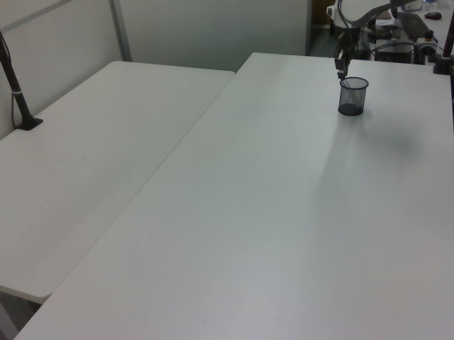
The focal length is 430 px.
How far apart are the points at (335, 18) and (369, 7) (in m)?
0.193
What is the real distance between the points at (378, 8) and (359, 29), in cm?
21.4
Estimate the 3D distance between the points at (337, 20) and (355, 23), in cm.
14.5
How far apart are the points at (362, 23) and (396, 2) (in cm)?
10.3
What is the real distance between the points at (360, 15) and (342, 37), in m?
0.188
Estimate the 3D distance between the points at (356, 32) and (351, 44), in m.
0.037
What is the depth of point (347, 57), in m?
1.332
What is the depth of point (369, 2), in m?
1.064
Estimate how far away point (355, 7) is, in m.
1.089
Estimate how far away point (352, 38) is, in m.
1.277
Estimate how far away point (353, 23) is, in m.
1.123
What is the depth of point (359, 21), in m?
1.111
